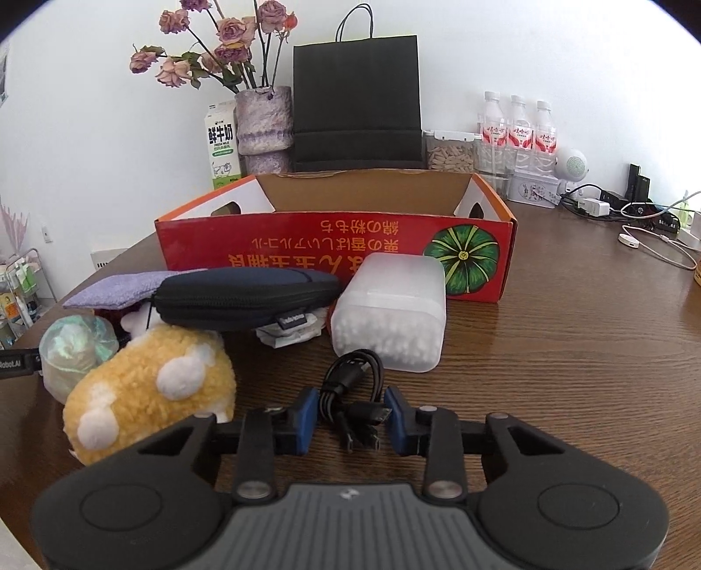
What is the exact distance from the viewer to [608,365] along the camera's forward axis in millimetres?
180

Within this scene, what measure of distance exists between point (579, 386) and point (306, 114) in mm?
641

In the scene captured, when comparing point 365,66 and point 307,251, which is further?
point 365,66

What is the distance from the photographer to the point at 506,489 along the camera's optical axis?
0.172 feet

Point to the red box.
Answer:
[307, 246]

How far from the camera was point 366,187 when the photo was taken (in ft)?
1.424

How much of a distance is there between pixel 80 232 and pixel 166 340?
136.5 cm

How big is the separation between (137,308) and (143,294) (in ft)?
0.060

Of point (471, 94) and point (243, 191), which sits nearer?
point (243, 191)

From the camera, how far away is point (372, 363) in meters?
0.167

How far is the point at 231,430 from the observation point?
3.56 inches

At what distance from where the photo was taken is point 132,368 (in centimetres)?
12.7

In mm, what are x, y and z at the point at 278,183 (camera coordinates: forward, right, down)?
(450, -109, -198)

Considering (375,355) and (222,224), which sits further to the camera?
(222,224)

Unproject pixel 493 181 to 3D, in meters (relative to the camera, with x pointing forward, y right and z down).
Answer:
(0.532, 0.267, -0.253)

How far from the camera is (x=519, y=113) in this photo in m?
0.531

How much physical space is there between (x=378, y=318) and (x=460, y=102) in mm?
657

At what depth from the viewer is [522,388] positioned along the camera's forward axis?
0.574 ft

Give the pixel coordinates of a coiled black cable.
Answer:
(355, 395)
